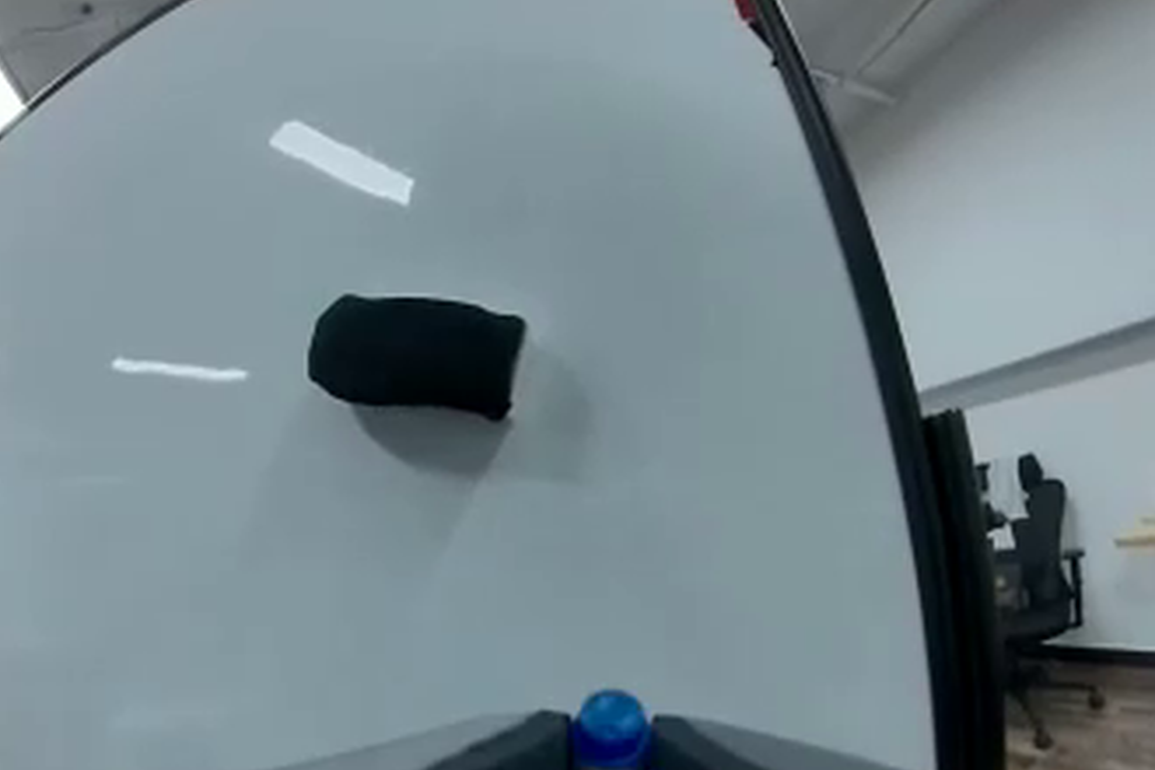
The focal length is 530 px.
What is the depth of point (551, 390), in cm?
27.9
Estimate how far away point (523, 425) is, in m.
0.278
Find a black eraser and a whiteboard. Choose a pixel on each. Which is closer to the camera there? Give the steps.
Black eraser: at (379, 348), depth ≈ 24.8 cm
Whiteboard: at (162, 568), depth ≈ 28.8 cm
Compare the depths: 24.8 < 28.8
Answer: black eraser
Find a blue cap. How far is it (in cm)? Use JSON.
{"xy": [614, 722], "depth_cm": 10.1}
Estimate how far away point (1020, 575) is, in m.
1.879
